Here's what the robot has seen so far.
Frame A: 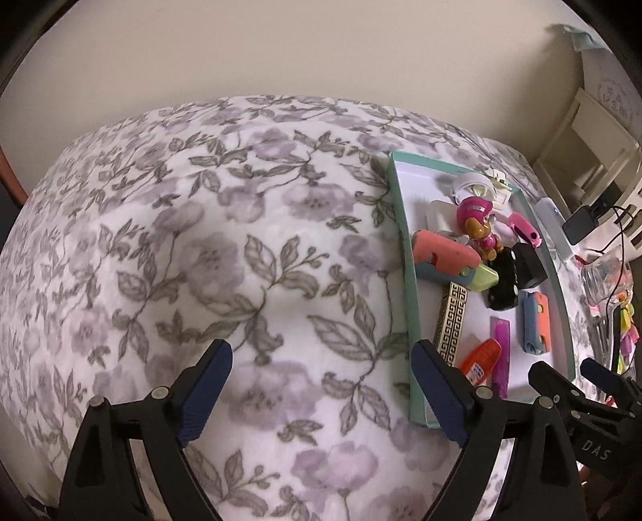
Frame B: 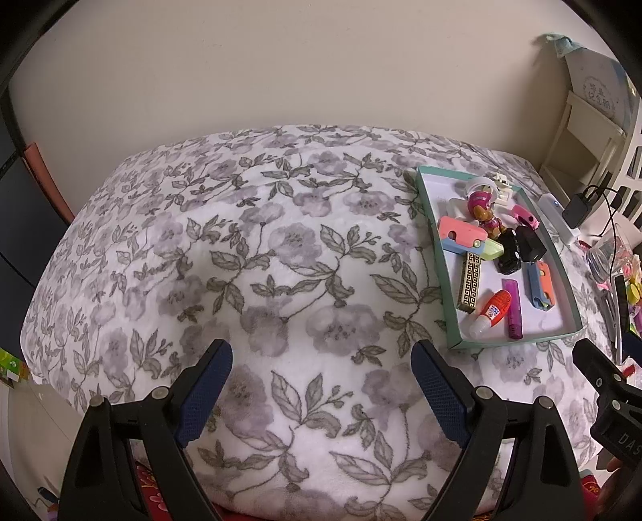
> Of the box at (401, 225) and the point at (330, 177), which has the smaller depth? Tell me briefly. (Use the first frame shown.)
The box at (401, 225).
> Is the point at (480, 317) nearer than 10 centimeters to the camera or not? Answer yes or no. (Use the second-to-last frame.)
no
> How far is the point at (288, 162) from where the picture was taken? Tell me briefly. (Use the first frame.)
It's 28 centimeters away.
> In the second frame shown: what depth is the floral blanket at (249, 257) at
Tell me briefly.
Maybe 31 centimeters.
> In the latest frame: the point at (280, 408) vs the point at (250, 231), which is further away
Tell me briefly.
The point at (250, 231) is more distant.
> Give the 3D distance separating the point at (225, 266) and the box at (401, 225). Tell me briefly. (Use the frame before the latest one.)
That's roughly 17 centimeters.
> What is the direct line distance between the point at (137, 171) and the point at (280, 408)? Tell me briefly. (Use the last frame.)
Somewhere around 69 centimeters.
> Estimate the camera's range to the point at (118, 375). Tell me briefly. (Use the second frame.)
Somewhere near 22 centimeters.
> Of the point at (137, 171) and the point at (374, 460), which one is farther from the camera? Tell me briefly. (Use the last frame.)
I think the point at (137, 171).
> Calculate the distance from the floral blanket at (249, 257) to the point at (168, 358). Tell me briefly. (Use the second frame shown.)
Just about 16 centimeters.
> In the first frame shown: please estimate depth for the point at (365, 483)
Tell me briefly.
I'd say 14 centimeters.
